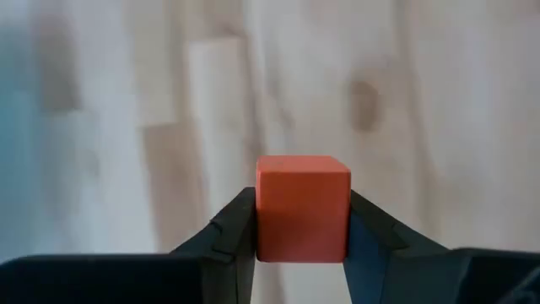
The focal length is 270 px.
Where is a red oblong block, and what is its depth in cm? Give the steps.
Pixel: (302, 190)
Endpoints: (256, 209), (348, 209)
Size in pixels = 348 - 256 = 92 px
Physical size ≈ 2.8 cm
Distance = focal length · physical size / size in pixels = 270 · 2.8 / 92 = 8.2 cm
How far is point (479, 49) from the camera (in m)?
0.152
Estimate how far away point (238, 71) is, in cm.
17.4
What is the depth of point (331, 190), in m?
0.081
